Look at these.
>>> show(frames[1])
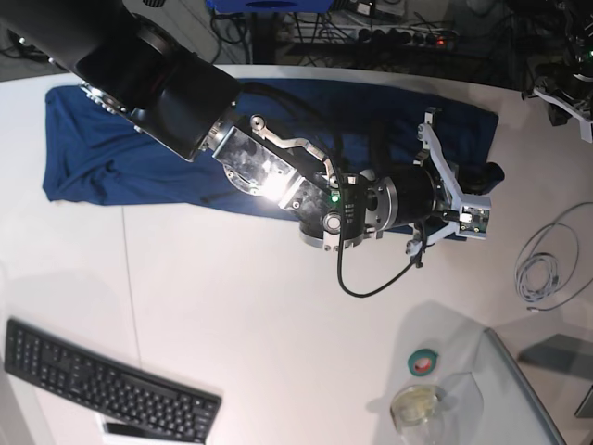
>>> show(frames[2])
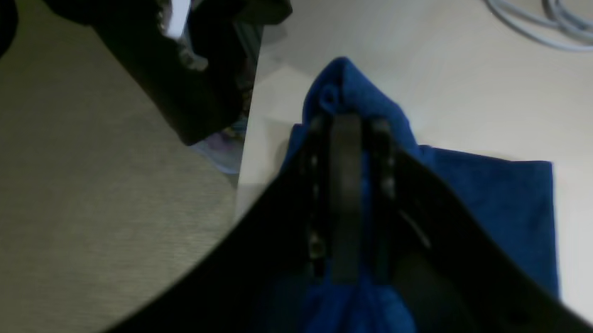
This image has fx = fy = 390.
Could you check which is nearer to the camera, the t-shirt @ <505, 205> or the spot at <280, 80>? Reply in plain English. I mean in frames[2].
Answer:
The t-shirt @ <505, 205> is in front.
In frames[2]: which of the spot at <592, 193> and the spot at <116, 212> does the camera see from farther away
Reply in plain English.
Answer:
I'd go with the spot at <116, 212>.
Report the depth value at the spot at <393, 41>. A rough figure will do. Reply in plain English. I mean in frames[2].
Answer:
Somewhere near 35 centimetres.
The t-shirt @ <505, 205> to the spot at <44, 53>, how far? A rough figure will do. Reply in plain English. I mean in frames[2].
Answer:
Around 160 centimetres.
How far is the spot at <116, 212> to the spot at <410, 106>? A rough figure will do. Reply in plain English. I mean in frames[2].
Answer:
About 106 centimetres.
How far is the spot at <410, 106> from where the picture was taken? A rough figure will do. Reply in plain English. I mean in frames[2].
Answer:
Around 32 centimetres.
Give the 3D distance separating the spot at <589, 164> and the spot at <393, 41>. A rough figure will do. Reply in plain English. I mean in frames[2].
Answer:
Just about 20 centimetres.
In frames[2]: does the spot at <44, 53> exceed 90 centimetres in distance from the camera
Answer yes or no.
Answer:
Yes
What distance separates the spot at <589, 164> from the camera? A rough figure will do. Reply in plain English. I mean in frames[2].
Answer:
Roughly 27 centimetres from the viewpoint.
